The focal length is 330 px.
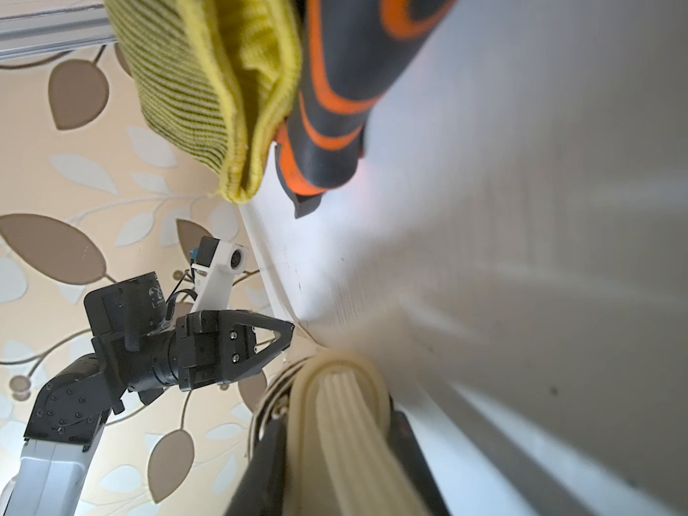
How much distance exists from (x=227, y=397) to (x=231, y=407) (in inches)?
1.02

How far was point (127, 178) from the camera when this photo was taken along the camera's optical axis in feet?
1.603

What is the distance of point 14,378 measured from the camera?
489 millimetres

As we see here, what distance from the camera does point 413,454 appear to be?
3.07 inches

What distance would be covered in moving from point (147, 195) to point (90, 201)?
0.079m

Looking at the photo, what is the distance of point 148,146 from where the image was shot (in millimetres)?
491

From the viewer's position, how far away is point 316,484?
7.3 centimetres

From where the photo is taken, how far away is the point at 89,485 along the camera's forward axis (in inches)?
22.72

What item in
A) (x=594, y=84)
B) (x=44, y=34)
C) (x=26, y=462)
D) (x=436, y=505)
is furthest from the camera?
(x=44, y=34)

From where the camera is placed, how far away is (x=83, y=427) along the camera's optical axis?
32.9 centimetres

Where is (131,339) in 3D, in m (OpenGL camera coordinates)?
(-0.228, -0.081, -0.337)

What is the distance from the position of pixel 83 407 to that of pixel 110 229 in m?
0.273

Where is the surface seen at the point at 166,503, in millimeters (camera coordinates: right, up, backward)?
(-362, -466, -651)

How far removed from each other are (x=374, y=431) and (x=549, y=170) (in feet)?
0.200

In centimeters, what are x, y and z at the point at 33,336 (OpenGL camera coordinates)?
(-48.8, -11.4, -48.6)

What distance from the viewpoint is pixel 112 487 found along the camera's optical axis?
1.956 ft

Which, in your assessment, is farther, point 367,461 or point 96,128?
point 96,128

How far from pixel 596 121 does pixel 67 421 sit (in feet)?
1.488

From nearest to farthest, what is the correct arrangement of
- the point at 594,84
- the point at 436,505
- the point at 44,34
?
the point at 594,84
the point at 436,505
the point at 44,34

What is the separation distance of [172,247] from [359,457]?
22.06 inches

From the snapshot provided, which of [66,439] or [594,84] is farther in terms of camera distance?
[66,439]

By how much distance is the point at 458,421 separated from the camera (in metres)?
0.091

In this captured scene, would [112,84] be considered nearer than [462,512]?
No
